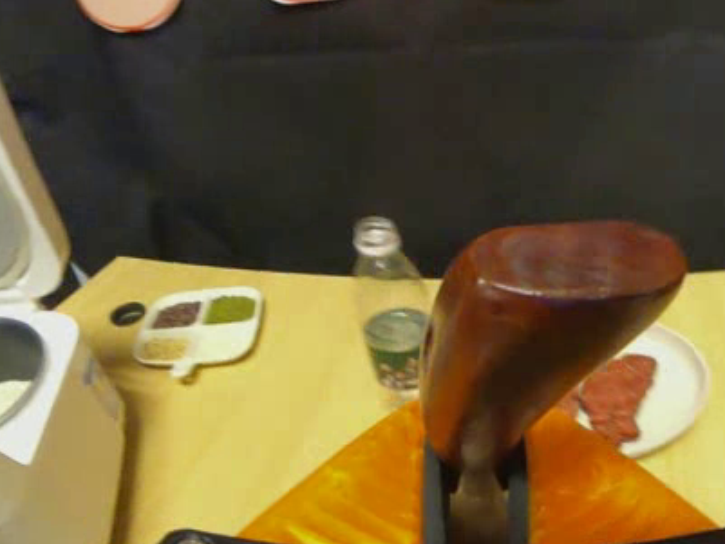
Comparing the spoon seen at (x=537, y=326) with the spot at (x=290, y=123), the object at greater depth is the spot at (x=290, y=123).
The spot at (x=284, y=158) sits 82.2 cm from the camera.
The spot at (x=516, y=387) appears at a camera distance of 8.3 cm.
distance from the spot at (x=284, y=158) to the spoon seen at (x=537, y=326) is roughly 78.8 cm
The nearer to the camera, of the spot at (x=185, y=112) and the spot at (x=438, y=382), is the spot at (x=438, y=382).
Measured point to point, the spot at (x=290, y=123) and the spot at (x=516, y=387) are 75.2 cm apart.
The straight-line distance between the spot at (x=438, y=382) and the spot at (x=127, y=387) is 64.9 cm.
